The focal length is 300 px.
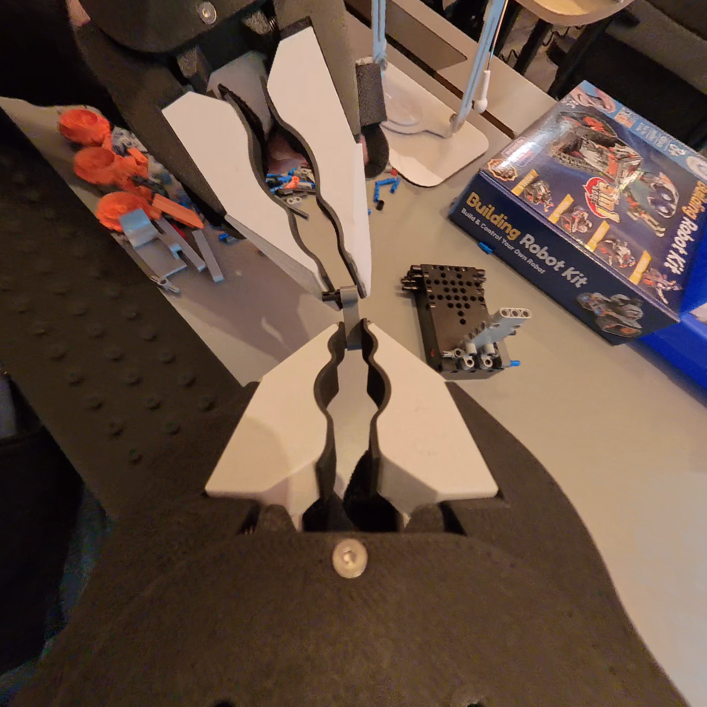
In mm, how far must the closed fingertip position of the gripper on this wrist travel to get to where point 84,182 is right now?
298

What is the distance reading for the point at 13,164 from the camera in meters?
0.236

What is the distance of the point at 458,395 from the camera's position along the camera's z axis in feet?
0.294

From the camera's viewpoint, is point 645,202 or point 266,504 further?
point 645,202

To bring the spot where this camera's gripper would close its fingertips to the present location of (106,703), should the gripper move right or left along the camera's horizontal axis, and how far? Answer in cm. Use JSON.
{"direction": "left", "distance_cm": 3.0}

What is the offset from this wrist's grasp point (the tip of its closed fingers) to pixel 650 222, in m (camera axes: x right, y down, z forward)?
(0.303, -0.120, 0.151)

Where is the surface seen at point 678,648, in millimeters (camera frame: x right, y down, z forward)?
(231, 209, 210)

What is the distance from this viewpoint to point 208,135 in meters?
0.116

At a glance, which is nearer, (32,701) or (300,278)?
(32,701)

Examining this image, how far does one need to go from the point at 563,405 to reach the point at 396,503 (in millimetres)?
266

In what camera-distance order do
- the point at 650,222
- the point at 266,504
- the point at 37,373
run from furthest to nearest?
the point at 650,222
the point at 37,373
the point at 266,504

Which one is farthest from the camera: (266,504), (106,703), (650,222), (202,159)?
(650,222)

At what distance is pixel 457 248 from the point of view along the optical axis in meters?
0.322

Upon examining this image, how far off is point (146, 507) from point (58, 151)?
0.379 metres

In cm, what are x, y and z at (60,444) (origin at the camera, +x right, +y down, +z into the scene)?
(-17.1, 5.3, 17.3)

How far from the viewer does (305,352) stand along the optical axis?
108mm

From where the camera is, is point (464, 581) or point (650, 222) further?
point (650, 222)

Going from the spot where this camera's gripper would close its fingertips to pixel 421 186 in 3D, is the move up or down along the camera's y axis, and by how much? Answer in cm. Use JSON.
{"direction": "up", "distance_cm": 18.2}

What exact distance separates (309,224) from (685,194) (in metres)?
0.430

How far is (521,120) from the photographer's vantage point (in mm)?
452

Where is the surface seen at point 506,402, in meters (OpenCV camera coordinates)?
(0.135, 0.043, 0.261)

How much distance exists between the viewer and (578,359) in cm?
29.5

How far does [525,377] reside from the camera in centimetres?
27.5

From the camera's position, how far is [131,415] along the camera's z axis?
0.184 meters

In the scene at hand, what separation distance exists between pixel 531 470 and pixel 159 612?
0.075 m

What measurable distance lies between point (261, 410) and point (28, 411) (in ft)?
0.827

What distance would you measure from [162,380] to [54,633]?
248mm
